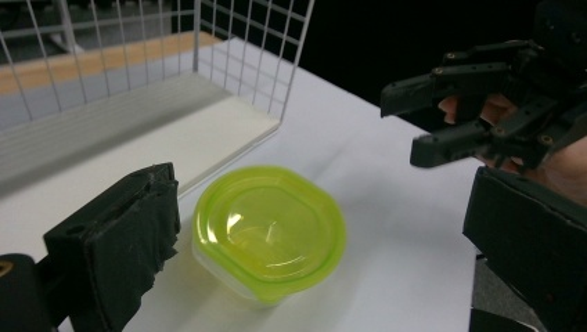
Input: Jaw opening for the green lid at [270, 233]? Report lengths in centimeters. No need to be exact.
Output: 10 cm
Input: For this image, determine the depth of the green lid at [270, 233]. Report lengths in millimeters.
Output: 208 mm
